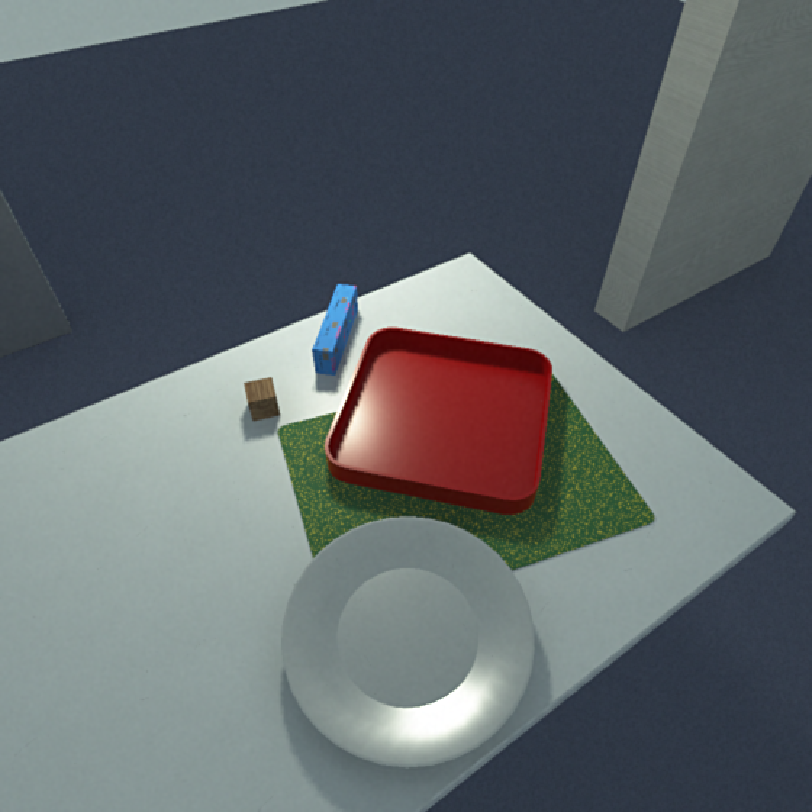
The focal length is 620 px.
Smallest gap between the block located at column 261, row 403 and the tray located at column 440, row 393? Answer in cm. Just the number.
7.9

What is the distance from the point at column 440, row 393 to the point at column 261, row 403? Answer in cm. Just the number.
22.8

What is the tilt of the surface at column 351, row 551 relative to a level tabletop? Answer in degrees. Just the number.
23

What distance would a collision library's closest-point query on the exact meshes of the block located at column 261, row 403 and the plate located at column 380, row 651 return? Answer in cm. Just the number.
20.8

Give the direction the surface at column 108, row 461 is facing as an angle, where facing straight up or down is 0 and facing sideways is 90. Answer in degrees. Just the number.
0

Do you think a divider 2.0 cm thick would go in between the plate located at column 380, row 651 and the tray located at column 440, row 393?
yes

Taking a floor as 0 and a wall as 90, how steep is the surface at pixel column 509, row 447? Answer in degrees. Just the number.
0

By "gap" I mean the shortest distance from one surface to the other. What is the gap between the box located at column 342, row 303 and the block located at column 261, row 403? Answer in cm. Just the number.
6.3

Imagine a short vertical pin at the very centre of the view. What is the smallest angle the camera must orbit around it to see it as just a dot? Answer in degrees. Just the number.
42

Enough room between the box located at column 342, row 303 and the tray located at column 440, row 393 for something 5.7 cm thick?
no

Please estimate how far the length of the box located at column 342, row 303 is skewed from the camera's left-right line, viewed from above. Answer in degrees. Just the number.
80

